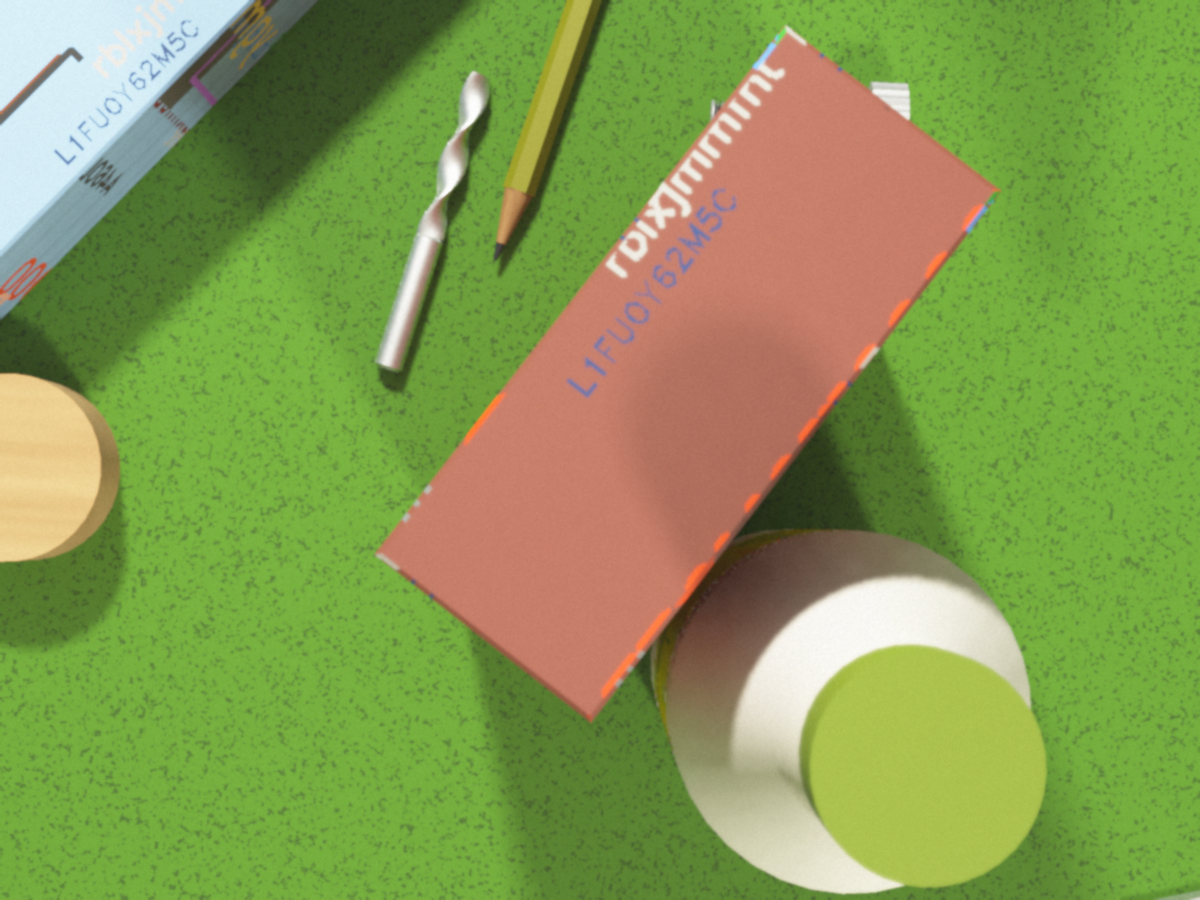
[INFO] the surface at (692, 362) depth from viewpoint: 35.3 centimeters.
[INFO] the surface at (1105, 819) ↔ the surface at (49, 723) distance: 23.7 centimeters.
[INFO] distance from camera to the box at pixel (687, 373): 35.2 centimeters.
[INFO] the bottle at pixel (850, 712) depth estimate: 30.2 centimeters.
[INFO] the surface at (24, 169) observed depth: 49.5 centimeters.
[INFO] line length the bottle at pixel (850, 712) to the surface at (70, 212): 26.9 centimeters.
